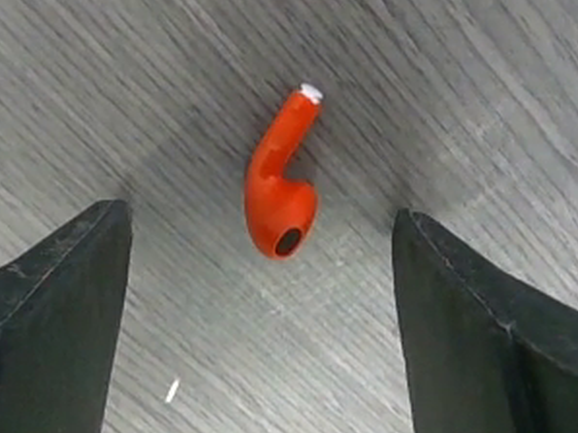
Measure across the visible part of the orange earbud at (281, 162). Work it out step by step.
Physical size ≈ 2.9 cm
Endpoints: (278, 259), (284, 105)
Apparent size = √((284 − 278)² + (259 − 105)²) = 154 px
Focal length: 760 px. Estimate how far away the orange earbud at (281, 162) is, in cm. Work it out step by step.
Distance = focal length × physical size ÷ apparent size = 760 × 2.9 ÷ 154 = 14.3 cm
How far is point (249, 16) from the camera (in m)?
0.137
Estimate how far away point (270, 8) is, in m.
0.136
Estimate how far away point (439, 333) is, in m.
0.110
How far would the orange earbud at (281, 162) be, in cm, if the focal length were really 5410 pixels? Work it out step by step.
Distance = focal length × physical size ÷ apparent size = 5410 × 2.9 ÷ 154 = 101.9 cm
